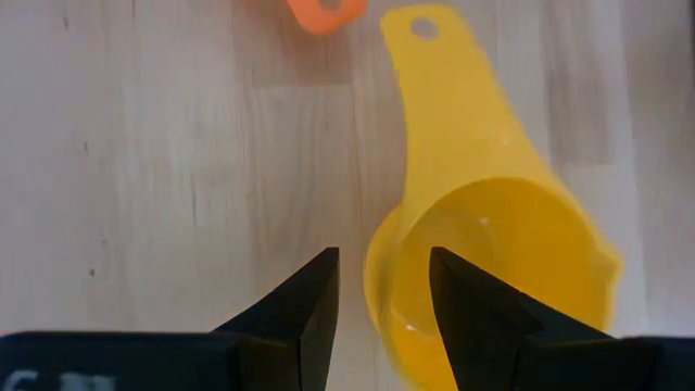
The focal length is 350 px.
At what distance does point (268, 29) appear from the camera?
146 mm

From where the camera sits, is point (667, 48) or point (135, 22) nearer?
point (135, 22)

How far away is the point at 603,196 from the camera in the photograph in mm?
177

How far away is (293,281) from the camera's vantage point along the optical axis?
80 millimetres

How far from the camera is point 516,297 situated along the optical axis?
0.238 feet

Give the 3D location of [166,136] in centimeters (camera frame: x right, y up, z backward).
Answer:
(-7.2, 2.5, -13.8)

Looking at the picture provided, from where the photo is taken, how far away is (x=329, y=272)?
8.6cm

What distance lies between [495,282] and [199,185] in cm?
11.4

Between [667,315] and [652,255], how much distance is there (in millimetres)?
33

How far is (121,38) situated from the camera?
13.5 cm

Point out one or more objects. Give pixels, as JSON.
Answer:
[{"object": "yellow measuring cup", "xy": [494, 261]}]

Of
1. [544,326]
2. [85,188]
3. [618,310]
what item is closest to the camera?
[544,326]

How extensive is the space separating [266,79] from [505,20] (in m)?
0.117

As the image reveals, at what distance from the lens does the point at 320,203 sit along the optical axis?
14.9 cm

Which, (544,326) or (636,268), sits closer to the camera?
(544,326)

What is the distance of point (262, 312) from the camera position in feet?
0.215

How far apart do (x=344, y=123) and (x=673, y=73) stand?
0.598ft

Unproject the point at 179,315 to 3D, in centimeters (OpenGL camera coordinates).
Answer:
(-6.7, -4.6, -13.8)
